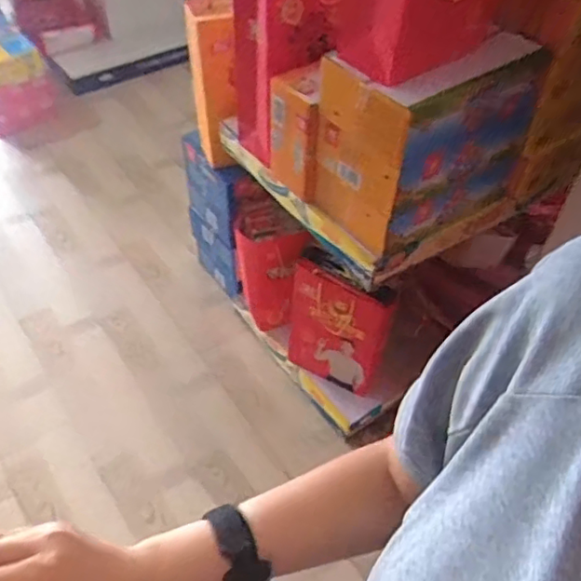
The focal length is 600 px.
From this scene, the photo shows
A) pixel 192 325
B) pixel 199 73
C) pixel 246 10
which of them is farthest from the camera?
pixel 192 325

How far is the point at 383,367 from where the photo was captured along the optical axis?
1.470 meters

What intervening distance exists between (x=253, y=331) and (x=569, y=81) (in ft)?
3.437

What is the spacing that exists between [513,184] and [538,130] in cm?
12.6

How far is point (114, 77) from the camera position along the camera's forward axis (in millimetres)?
2483

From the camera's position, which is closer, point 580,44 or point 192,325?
point 580,44

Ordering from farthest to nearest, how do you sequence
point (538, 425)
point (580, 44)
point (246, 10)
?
1. point (246, 10)
2. point (580, 44)
3. point (538, 425)

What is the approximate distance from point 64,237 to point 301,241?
0.959m

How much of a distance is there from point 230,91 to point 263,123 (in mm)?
170

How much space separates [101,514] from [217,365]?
19.26 inches

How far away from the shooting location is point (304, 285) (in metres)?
1.390

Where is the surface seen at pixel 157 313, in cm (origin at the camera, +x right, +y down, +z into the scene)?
(-40.1, 6.9, 181.4)

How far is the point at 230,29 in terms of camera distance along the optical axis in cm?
118.3

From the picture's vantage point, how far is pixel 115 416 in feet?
5.374

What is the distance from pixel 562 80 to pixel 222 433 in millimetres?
1156

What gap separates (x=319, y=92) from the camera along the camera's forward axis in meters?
0.958

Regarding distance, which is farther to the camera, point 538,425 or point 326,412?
point 326,412

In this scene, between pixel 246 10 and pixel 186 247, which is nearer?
pixel 246 10

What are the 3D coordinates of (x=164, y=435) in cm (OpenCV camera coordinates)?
(-34.2, 39.2, 162.4)

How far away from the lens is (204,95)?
4.300 ft

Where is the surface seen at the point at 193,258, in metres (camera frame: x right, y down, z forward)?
(-0.303, -0.100, 1.865)

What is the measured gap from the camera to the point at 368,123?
90.6 centimetres

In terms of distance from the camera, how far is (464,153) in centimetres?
100.5
